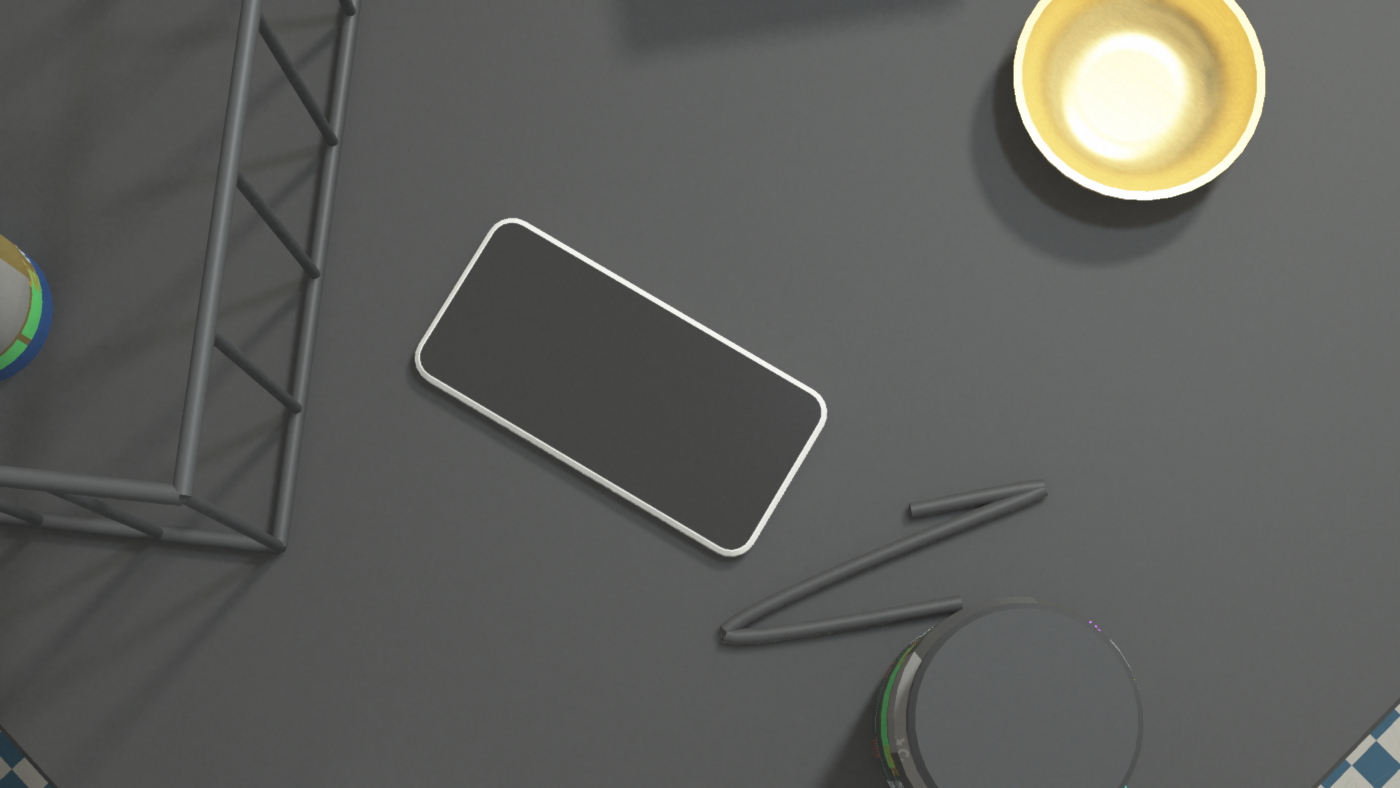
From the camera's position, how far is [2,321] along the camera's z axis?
860 mm

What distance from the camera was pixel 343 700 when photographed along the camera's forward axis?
0.890 m

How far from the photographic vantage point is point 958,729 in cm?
75.5

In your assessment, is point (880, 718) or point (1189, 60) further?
point (1189, 60)

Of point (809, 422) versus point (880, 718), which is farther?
point (809, 422)

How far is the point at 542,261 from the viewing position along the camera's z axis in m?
0.908

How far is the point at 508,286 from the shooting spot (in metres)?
0.906

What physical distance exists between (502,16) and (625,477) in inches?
7.41

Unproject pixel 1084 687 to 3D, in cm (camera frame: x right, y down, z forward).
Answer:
(12.1, 9.3, 75.7)

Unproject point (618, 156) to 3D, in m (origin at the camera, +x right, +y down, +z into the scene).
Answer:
(-0.031, -0.091, 0.922)

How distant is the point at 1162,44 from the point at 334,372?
1.121 feet

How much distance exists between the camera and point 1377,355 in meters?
0.909

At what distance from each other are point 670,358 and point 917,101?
0.140 metres

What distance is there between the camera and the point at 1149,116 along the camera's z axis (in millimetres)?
919

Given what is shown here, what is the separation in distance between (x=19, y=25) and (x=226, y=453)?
18.9 cm

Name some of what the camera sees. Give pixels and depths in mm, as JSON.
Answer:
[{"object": "bowl", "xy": [1139, 91], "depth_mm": 921}]

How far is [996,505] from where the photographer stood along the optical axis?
895 mm
